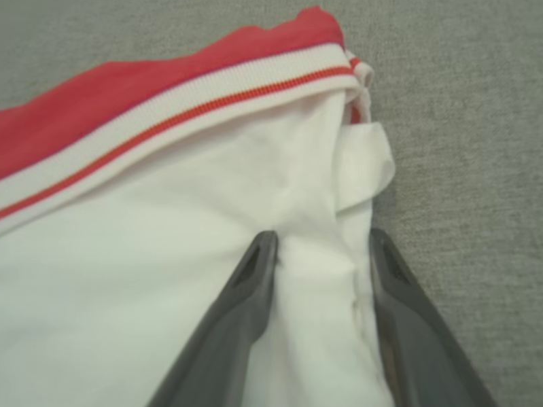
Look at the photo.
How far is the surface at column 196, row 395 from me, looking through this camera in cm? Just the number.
6.4
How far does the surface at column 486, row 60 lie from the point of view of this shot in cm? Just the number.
11.1
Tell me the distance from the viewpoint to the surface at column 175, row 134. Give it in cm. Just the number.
11.1
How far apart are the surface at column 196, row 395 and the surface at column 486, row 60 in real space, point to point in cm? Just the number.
13.3
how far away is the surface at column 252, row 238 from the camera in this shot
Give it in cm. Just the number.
10.4
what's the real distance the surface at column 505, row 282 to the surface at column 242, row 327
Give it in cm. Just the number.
6.5
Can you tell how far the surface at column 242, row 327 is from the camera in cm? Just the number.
7.6
